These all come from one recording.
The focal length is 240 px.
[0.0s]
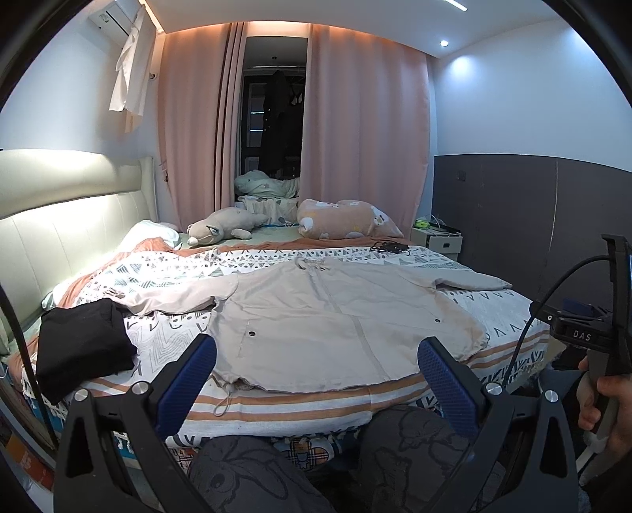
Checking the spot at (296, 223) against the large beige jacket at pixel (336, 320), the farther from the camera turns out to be the spot at (296, 223).
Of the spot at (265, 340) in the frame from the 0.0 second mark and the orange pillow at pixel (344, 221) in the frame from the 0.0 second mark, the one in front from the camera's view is the spot at (265, 340) in the frame from the 0.0 second mark.
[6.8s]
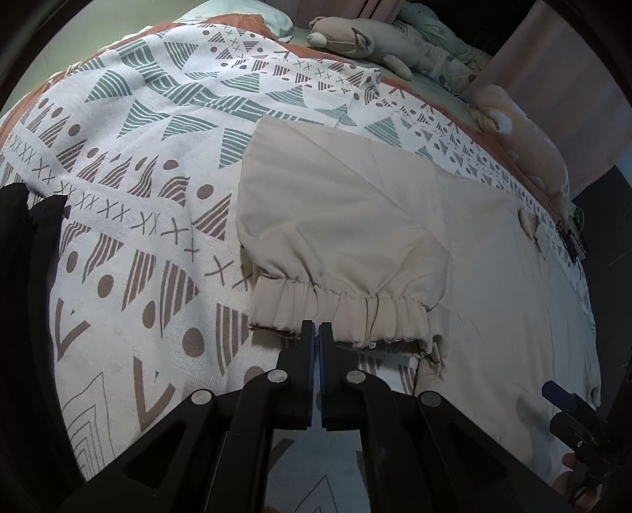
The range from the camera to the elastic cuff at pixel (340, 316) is 14.8 cm.
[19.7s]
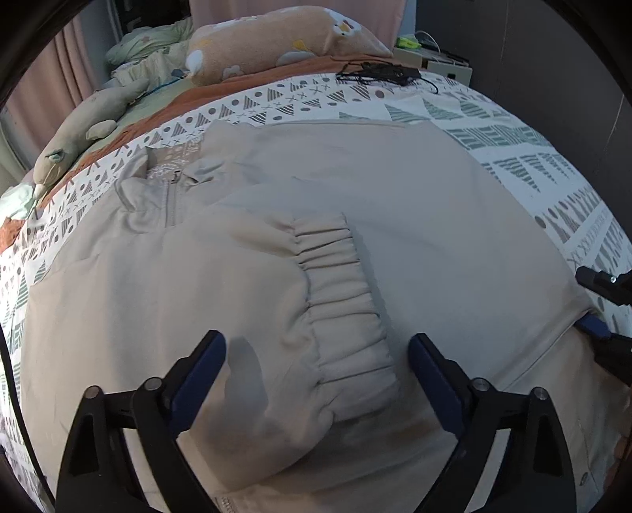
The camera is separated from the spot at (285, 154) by 23.8 cm.
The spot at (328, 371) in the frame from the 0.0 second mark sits 37.4 cm from the camera.
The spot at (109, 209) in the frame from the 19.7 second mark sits 22.0 cm from the camera.
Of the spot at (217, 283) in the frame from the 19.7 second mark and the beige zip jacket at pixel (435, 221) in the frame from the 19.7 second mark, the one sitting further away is the beige zip jacket at pixel (435, 221) in the frame from the 19.7 second mark.
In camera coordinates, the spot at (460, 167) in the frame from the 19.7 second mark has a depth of 19.8 cm.
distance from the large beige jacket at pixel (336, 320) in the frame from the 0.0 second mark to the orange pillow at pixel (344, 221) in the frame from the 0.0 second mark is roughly 99.5 cm
